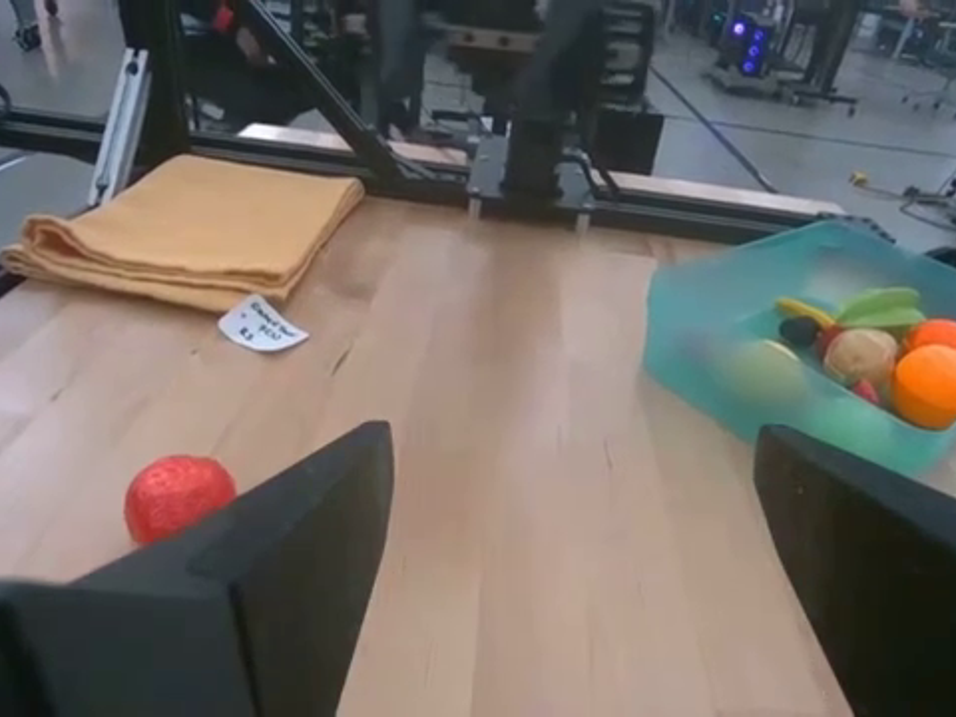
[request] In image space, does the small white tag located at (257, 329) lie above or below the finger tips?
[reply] above
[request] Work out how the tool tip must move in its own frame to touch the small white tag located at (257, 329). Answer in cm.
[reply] left: 16.9 cm, down: 7.8 cm, forward: 29.9 cm
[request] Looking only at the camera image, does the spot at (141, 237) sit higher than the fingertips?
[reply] yep
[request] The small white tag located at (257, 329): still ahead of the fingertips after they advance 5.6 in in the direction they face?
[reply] yep
